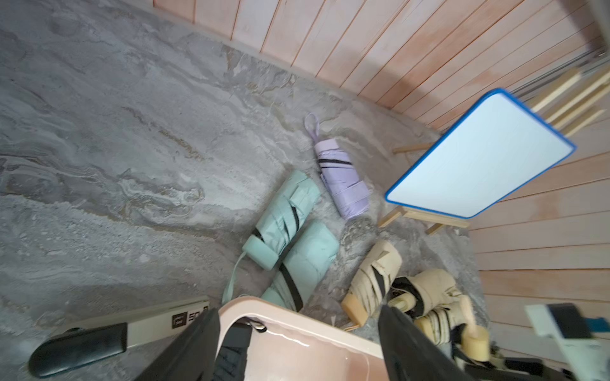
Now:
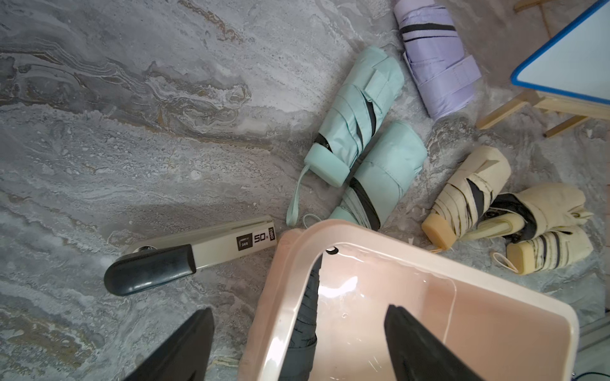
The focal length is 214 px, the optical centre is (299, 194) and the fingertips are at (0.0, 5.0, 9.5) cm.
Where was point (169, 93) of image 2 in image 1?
[136, 191]
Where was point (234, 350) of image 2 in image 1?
out of view
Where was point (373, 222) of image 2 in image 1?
[296, 301]
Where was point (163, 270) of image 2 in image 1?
[94, 349]
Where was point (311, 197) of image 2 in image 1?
[247, 279]
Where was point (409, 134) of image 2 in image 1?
[323, 230]
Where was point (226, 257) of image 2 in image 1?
[158, 335]
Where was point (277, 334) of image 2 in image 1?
out of view
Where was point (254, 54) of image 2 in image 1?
[212, 168]
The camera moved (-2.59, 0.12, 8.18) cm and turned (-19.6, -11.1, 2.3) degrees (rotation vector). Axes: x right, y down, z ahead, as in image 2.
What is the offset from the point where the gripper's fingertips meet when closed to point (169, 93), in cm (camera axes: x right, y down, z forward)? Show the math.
In image 1: (136, 191)
Lens distortion: small, but non-square pixels can throw off triangulation
Depth: about 22.5 cm
Right of the camera: about -13.7 cm
Down from the camera: about -10.1 cm
From the fingertips = (right, down, depth) - fingertips = (-13.7, -10.1, 22.5) - (0.0, 5.0, 9.5) = (-13.7, -15.1, 13.0) cm
Between the fingers? no
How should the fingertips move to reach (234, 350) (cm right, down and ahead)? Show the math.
In image 1: out of view, so can't triangulate
Depth: about 24.8 cm
Right of the camera: about -7.5 cm
Down from the camera: about 17.0 cm
From the fingertips = (right, down, depth) - fingertips = (-7.5, 17.0, 24.8) - (0.0, 5.0, 9.5) = (-7.5, 12.0, 15.3) cm
Between the fingers? no
